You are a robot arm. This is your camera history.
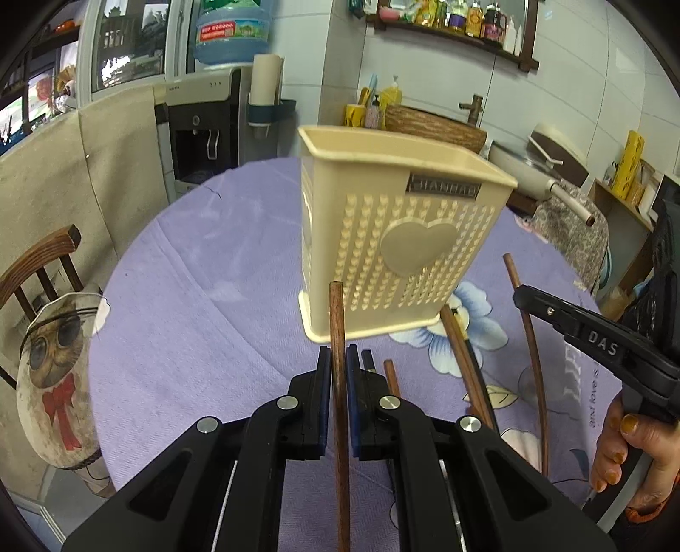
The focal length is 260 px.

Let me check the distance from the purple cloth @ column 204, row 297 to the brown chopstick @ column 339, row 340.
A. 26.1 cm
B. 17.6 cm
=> B.
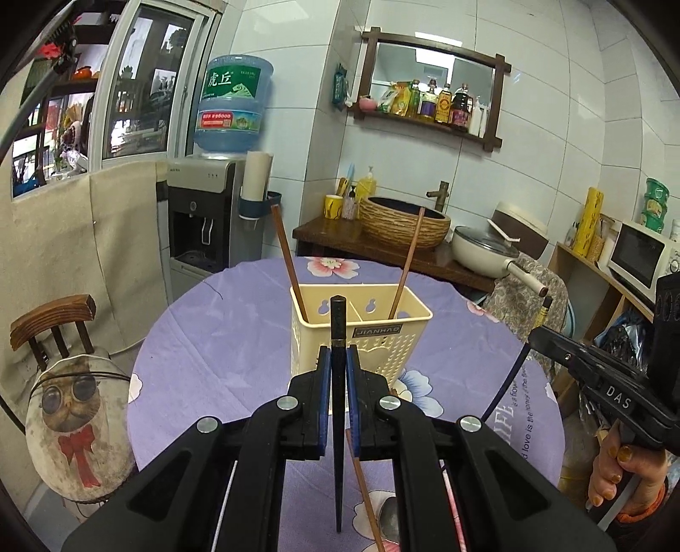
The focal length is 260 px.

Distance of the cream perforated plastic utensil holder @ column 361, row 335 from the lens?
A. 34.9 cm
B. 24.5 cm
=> B.
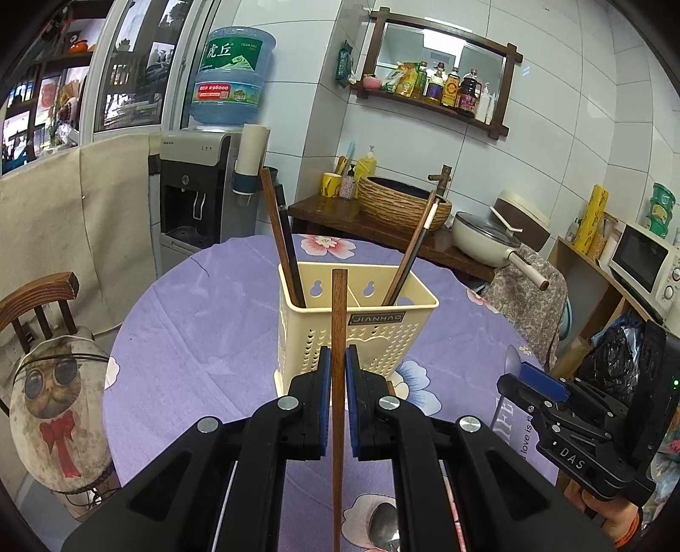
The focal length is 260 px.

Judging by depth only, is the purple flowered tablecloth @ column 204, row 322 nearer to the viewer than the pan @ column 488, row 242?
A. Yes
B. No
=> A.
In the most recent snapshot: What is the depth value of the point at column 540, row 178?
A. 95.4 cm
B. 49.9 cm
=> A.
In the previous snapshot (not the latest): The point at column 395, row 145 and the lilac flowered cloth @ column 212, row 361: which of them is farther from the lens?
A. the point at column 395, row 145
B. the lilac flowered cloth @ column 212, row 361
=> A.
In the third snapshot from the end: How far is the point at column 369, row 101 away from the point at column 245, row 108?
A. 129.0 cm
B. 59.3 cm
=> B.
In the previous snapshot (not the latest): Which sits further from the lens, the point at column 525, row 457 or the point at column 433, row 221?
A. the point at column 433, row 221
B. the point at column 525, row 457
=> A.
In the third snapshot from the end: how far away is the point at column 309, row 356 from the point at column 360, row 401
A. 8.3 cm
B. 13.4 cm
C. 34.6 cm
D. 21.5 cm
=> B.
